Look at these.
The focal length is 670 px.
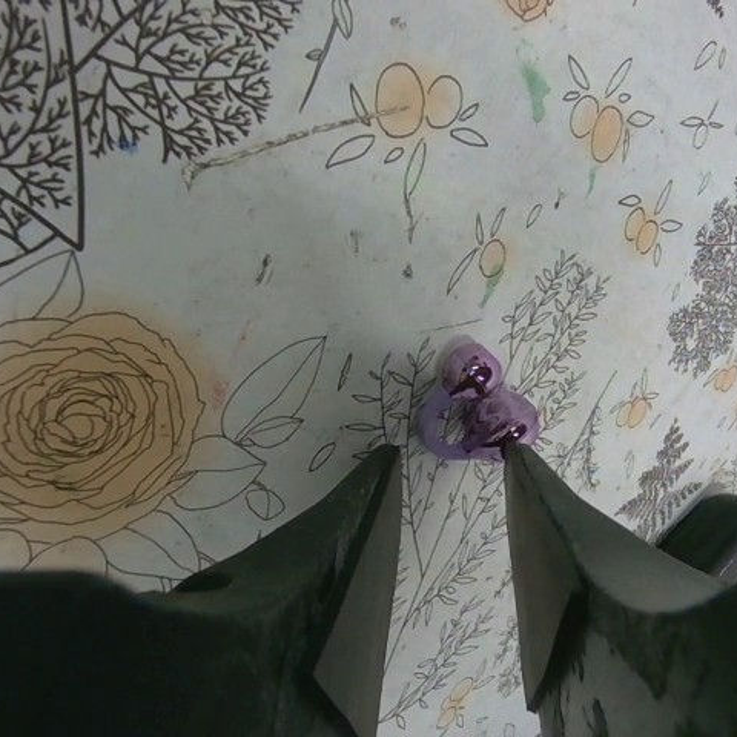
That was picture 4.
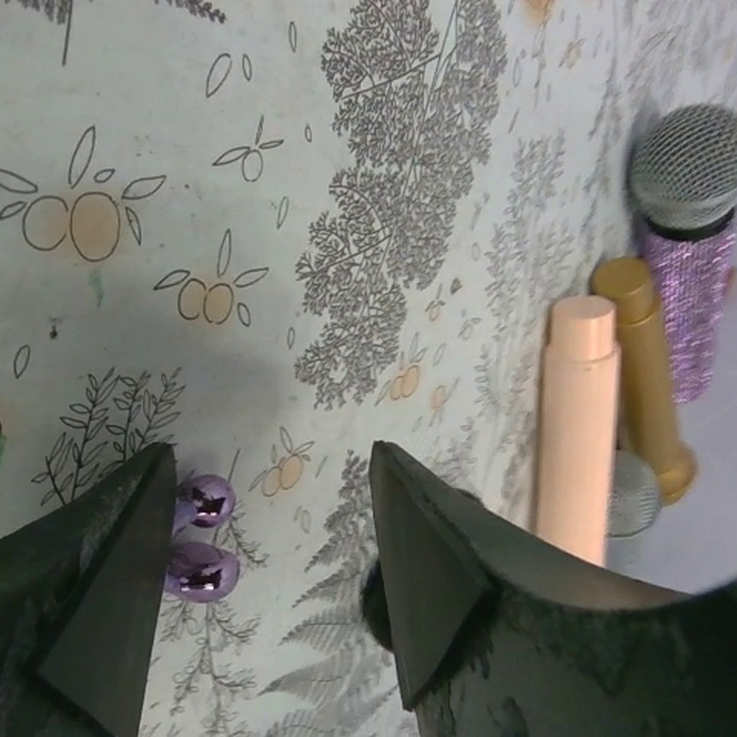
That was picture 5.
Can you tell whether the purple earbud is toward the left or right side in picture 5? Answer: Left
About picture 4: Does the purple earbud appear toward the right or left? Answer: Right
